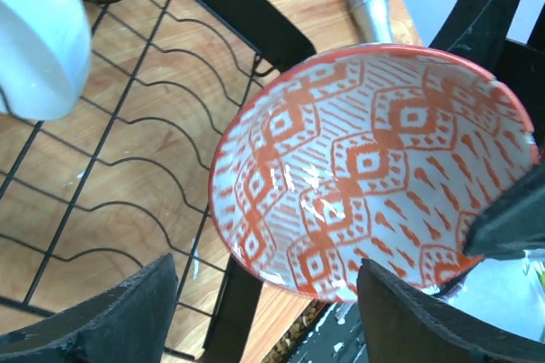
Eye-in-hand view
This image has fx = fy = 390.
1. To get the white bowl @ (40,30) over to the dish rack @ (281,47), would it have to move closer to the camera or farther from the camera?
farther
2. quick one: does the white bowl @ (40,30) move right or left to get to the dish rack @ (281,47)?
right
